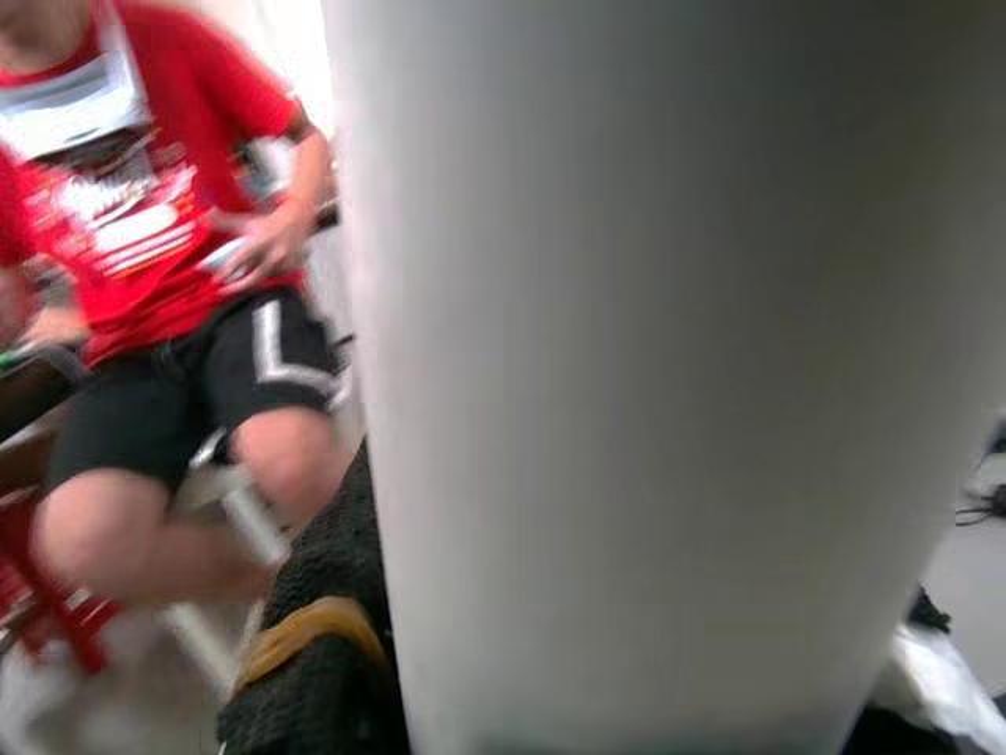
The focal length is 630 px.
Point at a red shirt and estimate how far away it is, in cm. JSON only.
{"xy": [131, 239], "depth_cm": 91.2}
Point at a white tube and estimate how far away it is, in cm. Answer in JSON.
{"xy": [679, 266], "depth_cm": 4.4}
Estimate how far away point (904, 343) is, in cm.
4.6
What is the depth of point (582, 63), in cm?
4.0
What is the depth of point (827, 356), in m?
0.046
